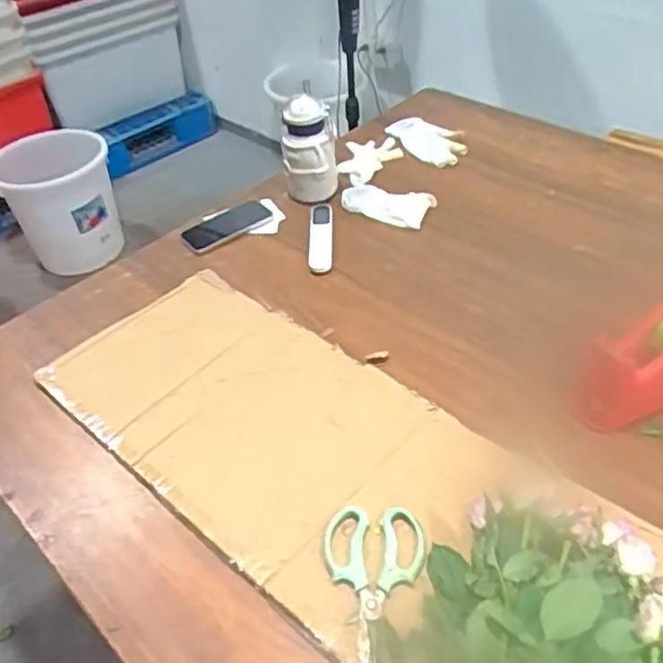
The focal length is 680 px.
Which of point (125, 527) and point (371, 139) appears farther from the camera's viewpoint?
point (371, 139)

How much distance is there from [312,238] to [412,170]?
380 mm

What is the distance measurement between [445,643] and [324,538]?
160mm

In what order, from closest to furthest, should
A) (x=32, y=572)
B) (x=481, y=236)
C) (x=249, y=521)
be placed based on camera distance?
(x=249, y=521) → (x=481, y=236) → (x=32, y=572)

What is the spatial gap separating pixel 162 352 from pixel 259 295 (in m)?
0.216

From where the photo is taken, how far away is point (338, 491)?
0.758 m

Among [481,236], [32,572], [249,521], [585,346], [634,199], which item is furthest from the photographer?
[32,572]

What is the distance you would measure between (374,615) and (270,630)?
101 mm

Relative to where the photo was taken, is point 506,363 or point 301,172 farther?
point 301,172

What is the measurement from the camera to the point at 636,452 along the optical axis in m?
0.786

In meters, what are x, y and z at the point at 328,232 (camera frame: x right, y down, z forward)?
(-0.006, -0.181, 1.235)

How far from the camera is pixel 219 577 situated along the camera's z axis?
2.278ft

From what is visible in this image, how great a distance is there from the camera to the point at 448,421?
2.766 ft

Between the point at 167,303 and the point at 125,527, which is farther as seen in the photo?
the point at 167,303

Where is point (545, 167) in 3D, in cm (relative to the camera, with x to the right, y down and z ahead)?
(47.7, -36.7, 150.6)

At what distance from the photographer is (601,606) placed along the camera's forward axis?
0.594m

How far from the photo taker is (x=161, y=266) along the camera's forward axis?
3.687ft

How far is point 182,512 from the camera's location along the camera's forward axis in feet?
2.480

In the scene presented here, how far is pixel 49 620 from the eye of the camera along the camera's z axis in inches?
55.26

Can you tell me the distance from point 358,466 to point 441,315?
316 millimetres

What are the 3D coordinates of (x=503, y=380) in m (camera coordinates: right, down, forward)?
(0.231, 0.065, 0.905)

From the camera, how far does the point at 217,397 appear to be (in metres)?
0.883

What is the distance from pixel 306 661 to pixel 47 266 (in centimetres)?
221.9
